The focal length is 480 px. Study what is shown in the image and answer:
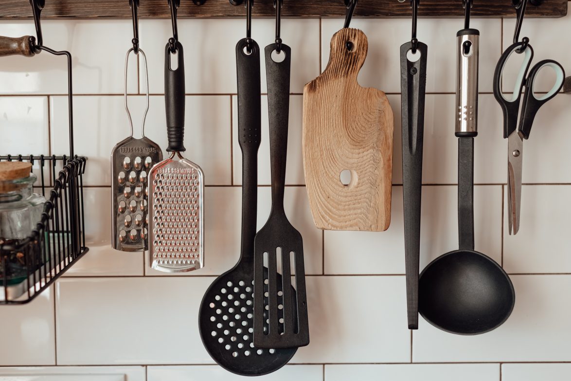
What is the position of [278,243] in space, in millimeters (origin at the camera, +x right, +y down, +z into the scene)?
(-10, 80, 732)

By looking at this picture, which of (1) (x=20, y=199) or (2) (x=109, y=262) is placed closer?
(1) (x=20, y=199)

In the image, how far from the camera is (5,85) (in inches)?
29.7

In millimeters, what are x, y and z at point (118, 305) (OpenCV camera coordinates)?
(-273, 187, 784)

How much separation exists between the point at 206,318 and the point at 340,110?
1.25ft

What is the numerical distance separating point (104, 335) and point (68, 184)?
0.85 feet

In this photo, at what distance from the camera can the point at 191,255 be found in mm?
699

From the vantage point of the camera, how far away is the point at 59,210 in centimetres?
79

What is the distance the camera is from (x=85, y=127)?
2.50 ft

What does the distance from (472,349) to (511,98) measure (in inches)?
16.3

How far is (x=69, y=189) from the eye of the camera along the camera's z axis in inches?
27.7

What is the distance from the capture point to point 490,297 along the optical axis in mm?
765

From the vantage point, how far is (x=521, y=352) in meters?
0.81

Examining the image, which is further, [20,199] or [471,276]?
[471,276]

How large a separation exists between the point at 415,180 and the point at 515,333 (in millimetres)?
333

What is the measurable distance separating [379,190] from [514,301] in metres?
0.28

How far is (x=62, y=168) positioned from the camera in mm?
761

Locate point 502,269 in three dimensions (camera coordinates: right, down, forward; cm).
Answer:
(34, 12, 76)

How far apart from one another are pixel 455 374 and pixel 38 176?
0.75 metres

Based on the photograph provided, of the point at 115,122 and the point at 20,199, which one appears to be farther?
the point at 115,122

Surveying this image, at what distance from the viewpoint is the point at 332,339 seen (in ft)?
2.63
